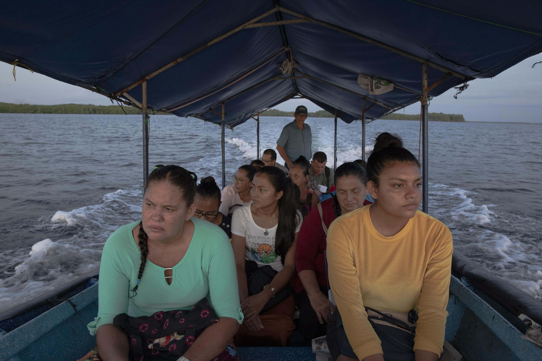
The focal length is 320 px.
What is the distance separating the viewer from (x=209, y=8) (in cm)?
266

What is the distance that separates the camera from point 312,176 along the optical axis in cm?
586

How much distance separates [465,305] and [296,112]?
498 cm

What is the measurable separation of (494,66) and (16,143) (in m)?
25.5

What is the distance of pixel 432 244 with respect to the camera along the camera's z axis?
162 centimetres

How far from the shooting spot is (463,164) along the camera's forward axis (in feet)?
59.4

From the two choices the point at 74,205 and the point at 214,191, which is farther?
the point at 74,205

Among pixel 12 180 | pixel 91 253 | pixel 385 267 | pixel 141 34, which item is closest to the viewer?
pixel 385 267

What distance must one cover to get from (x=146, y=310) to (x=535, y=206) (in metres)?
12.3

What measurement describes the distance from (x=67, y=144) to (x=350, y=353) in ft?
78.6

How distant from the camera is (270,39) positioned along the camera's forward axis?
13.5 feet

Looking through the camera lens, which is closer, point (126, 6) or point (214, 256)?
point (214, 256)

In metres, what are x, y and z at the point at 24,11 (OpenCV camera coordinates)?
(-1.34, -0.92, 1.76)

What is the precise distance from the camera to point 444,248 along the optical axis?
1611mm

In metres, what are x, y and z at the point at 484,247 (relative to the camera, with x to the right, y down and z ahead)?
(4.62, 1.44, 7.00)

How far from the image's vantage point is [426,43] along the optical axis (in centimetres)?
265

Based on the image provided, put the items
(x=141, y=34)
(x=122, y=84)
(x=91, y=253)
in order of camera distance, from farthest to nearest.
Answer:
(x=91, y=253), (x=122, y=84), (x=141, y=34)

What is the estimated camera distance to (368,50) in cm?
357

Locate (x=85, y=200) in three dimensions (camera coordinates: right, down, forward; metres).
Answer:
(-5.77, 0.64, 10.06)

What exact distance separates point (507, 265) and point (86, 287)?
7047 millimetres

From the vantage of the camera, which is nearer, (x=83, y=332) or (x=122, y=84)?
(x=83, y=332)

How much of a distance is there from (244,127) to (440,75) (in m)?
29.1

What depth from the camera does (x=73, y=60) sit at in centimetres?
258
